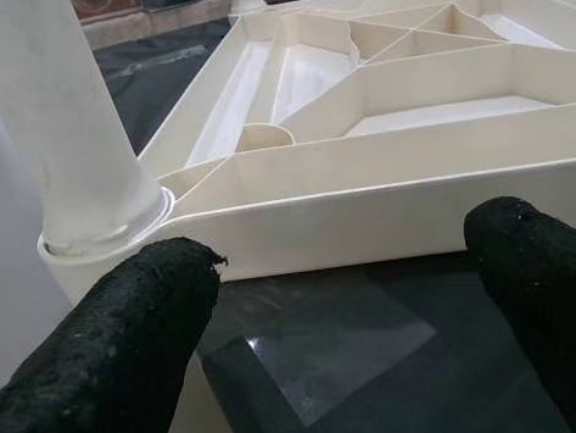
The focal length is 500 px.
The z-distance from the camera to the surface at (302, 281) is 20.7 centimetres.
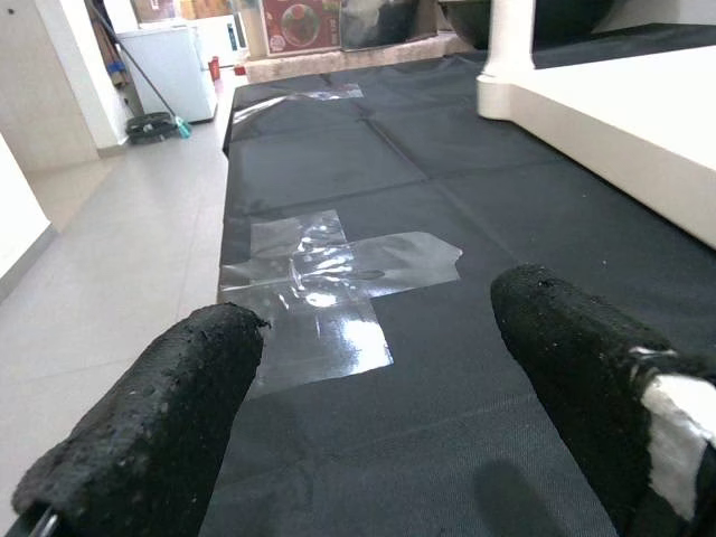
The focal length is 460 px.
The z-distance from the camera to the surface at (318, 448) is 15.3 centimetres.
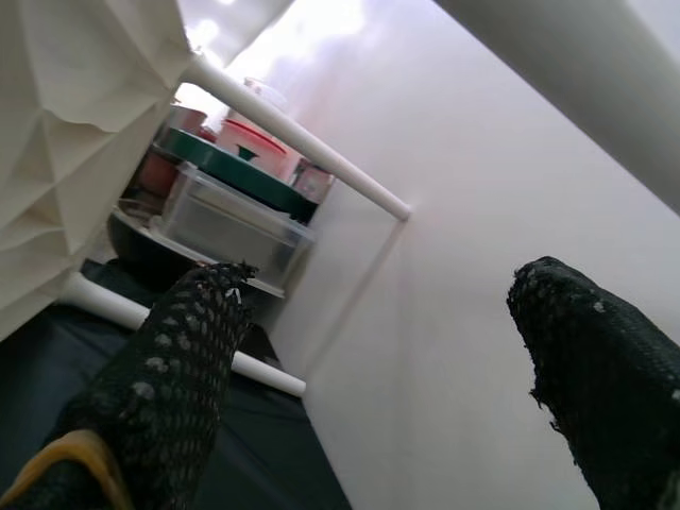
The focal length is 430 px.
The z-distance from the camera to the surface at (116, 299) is 60.8 centimetres.
